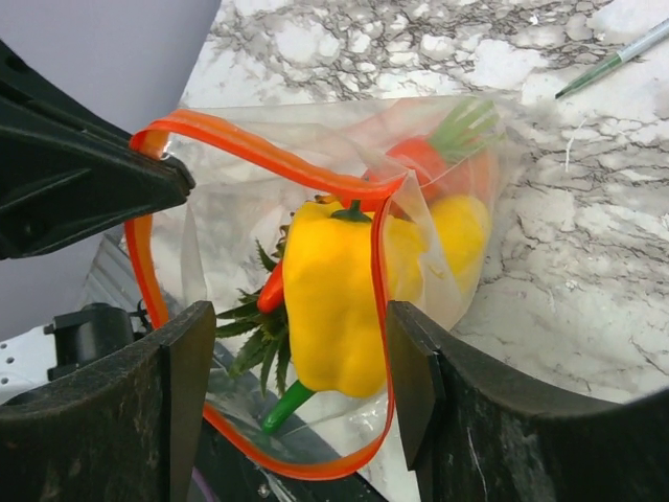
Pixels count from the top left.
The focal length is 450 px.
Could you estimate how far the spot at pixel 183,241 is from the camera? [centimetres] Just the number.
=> 56.9
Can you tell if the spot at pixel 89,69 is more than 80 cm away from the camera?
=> No.
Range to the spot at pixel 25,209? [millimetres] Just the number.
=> 178
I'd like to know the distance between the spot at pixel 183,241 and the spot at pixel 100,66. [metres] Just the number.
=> 0.272
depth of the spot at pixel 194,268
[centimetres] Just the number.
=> 55.2
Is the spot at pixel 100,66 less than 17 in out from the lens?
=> No.
